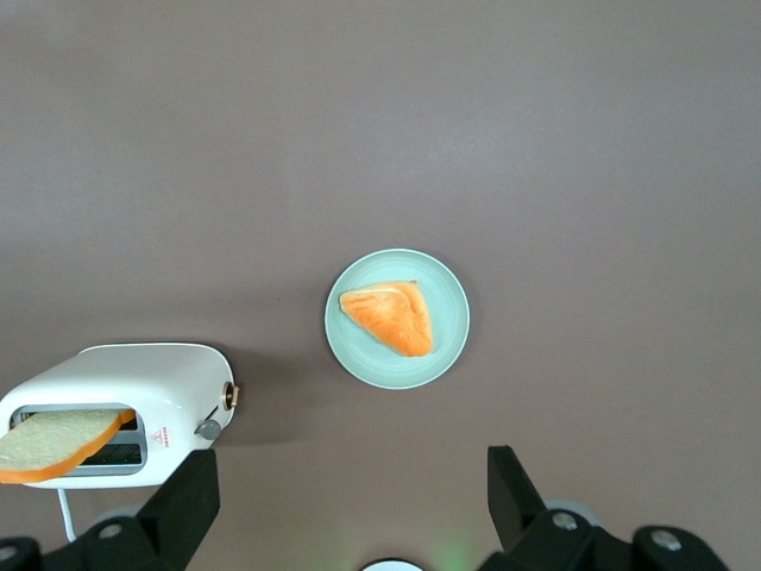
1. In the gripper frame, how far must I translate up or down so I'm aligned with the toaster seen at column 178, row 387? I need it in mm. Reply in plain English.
Move 110 mm down.
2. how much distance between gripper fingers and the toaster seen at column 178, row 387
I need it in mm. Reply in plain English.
Approximately 441 mm.
